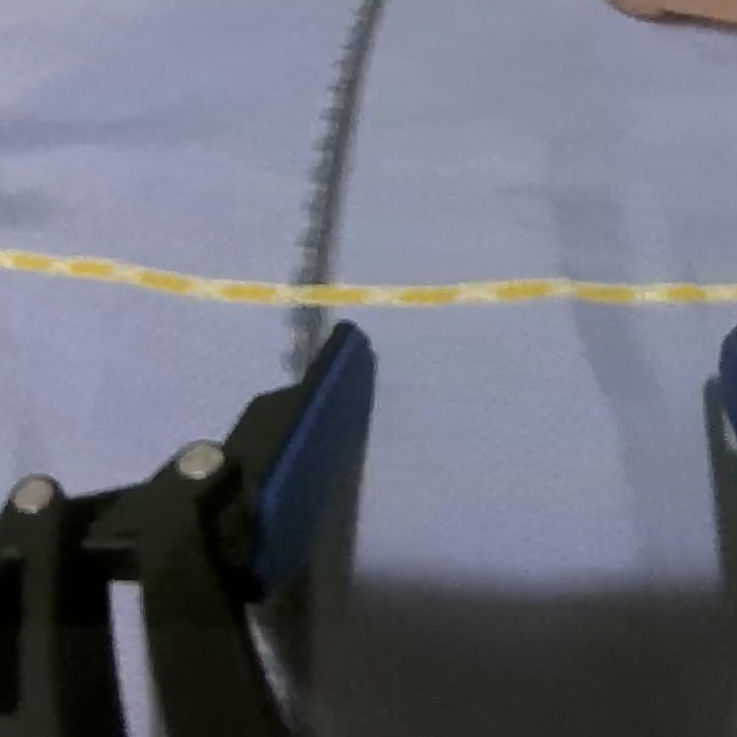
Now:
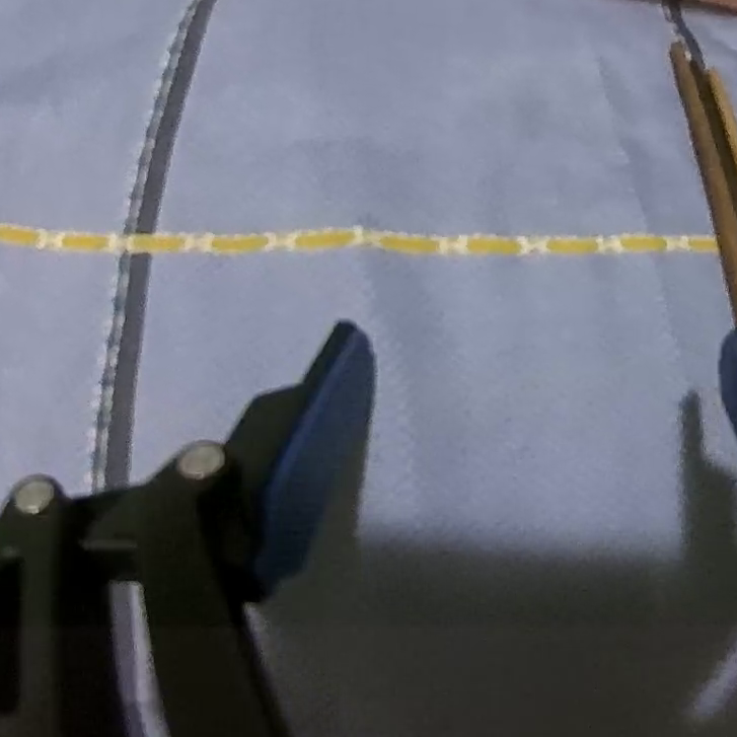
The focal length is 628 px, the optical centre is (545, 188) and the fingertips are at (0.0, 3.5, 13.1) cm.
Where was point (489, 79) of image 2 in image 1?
[659, 125]
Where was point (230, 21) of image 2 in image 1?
[391, 63]
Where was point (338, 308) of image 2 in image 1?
[536, 363]
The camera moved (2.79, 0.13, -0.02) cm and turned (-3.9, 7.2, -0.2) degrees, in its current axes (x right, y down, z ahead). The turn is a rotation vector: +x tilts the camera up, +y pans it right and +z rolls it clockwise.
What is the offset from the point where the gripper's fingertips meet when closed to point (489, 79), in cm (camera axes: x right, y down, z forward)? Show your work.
Same point in image 1: (659, 125)
Lens distortion: small
Corrected for the turn = (659, 125) rotated by (3.9, -7.2, 0.2) degrees = (580, 83)
Shift in x = 580 - 489 = 91 px
Pixels from centre = 580 - 545 = 35 px
Depth = (focal length × move right - pixels from centre × move ahead) / shift = (628 × 2.79 - 35 × (-0.02)) / 91 = (1752.12 - (-0.7)) / 91 = 1752.82 / 91 = 19.3 cm
Right of the camera = (x - centre x) × depth / focal length = (489 - 545) × 19.3 / 628 = -1.7 cm
Down from the camera = (y - centre y) × depth / focal length = (79 - 188) × 19.3 / 628 = -3.3 cm
From the fingertips = (right, down, depth) - fingertips = (-1.7, -3.3, 19.3) - (0.0, 3.5, 13.1) = (-1.7, -6.8, 6.2) cm
Would the fingertips close on that exact spot? no
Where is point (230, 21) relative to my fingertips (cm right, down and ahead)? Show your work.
Same point in image 1: (391, 63)
Lens distortion: too large to triangulate
Depth by eye ≈ 16.5 cm
Right of the camera ≈ -9.4 cm
Down from the camera ≈ -5.0 cm
From the fingertips = (right, down, depth) - fingertips = (-9.4, -5.0, 16.5) - (0.0, 3.5, 13.1) = (-9.4, -8.5, 3.4) cm
Would the fingertips close on that exact spot? no
